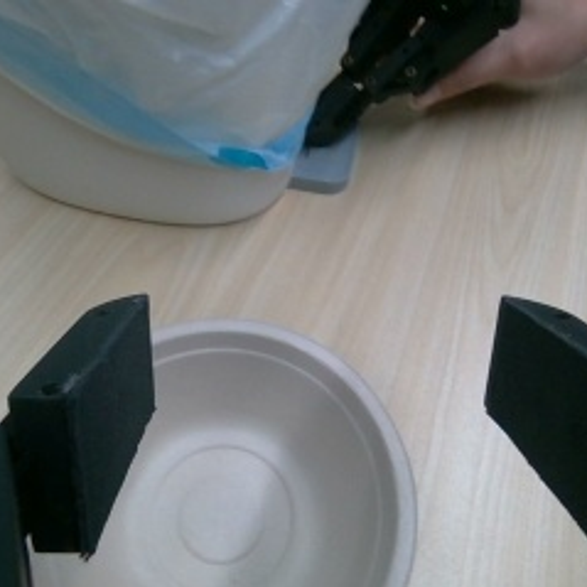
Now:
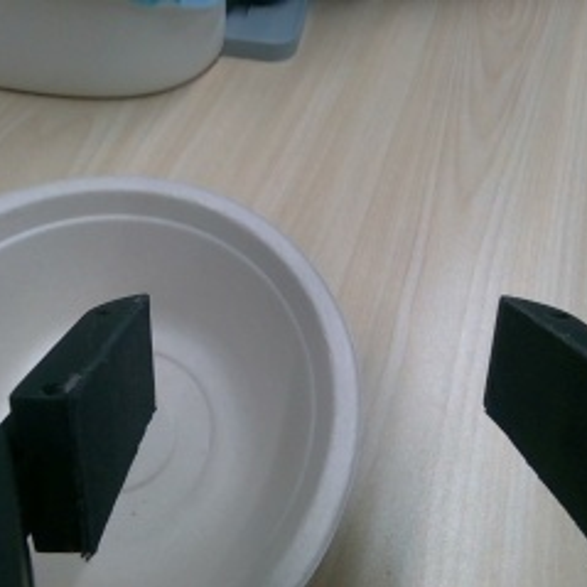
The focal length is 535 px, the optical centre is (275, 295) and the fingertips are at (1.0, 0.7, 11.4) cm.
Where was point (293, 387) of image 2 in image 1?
[360, 488]
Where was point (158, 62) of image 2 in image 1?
[235, 198]
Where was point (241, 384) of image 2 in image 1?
[314, 478]
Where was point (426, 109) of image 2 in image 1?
[455, 240]
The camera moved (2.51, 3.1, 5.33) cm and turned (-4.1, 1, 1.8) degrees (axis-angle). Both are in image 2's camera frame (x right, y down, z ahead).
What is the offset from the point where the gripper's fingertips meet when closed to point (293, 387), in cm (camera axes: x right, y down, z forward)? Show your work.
In image 1: (360, 488)
Lens distortion: small
With the camera's turn undone = (360, 488) rotated by (4.1, -1, -1.8) degrees = (354, 443)
Disparity in x = 354 - 293 = 61 px
Pixels from centre = 354 - 275 = 79 px
Depth = (focal length * move right - pixels from centre * move ahead) / disparity = (535 * 2.51 - 79 * 5.33) / 61 = (1342.85 - 421.07) / 61 = 921.78 / 61 = 15.1 cm
Right of the camera = (x - centre x) * depth / focal length = (293 - 275) * 15.1 / 535 = 0.5 cm
Down from the camera = (y - centre y) * depth / focal length = (387 - 295) * 15.1 / 535 = 2.6 cm
Offset = (right, down, depth) - fingertips = (0.5, 2.6, 15.1) - (1.0, 0.7, 11.4) = (-0.5, 1.9, 3.7) cm
Between the fingers? no
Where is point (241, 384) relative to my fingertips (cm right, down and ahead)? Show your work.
In image 1: (314, 478)
Lens distortion: small
With the camera's turn undone = (314, 478) rotated by (4.1, -1, -1.8) degrees = (309, 435)
Disparity in x = 309 - 241 = 68 px
Pixels from centre = 309 - 275 = 34 px
Depth = (focal length * move right - pixels from centre * move ahead) / disparity = (535 * 2.51 - 34 * 5.33) / 68 = (1342.85 - 181.22) / 68 = 1161.63 / 68 = 17.1 cm
Right of the camera = (x - centre x) * depth / focal length = (241 - 275) * 17.1 / 535 = -1.1 cm
Down from the camera = (y - centre y) * depth / focal length = (384 - 295) * 17.1 / 535 = 2.8 cm
Offset = (right, down, depth) - fingertips = (-1.1, 2.8, 17.1) - (1.0, 0.7, 11.4) = (-2.1, 2.1, 5.7) cm
Between the fingers? no
